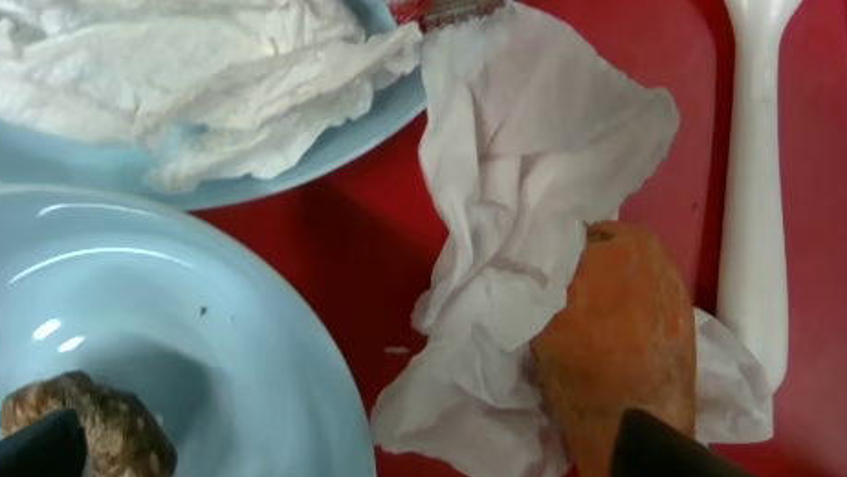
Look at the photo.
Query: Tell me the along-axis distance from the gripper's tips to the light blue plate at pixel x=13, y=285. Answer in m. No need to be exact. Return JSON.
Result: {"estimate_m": 0.05}
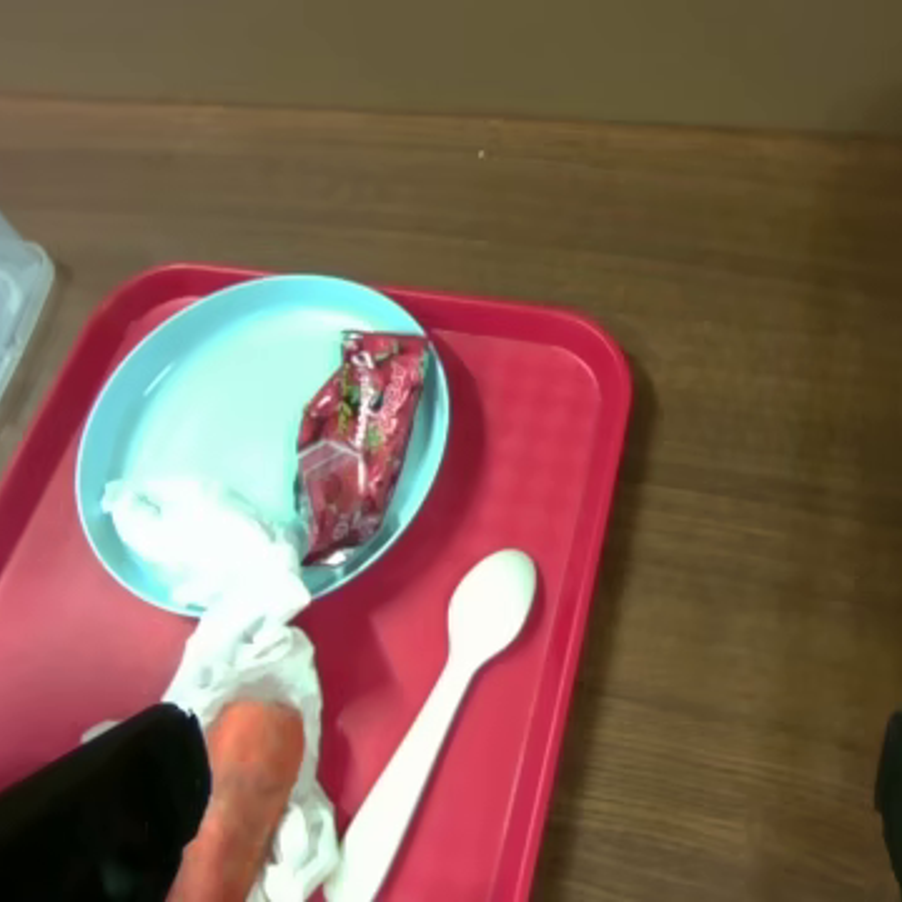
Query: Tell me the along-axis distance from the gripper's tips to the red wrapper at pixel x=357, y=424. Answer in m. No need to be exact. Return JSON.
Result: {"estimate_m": 0.28}
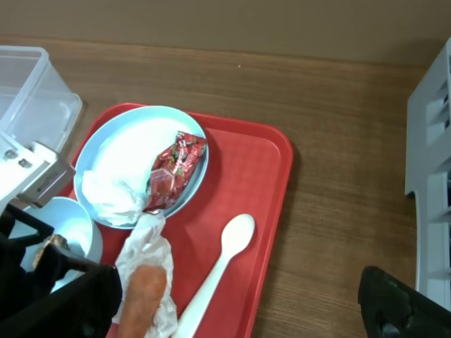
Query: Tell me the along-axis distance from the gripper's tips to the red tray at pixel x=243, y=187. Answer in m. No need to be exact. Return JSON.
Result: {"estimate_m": 0.27}
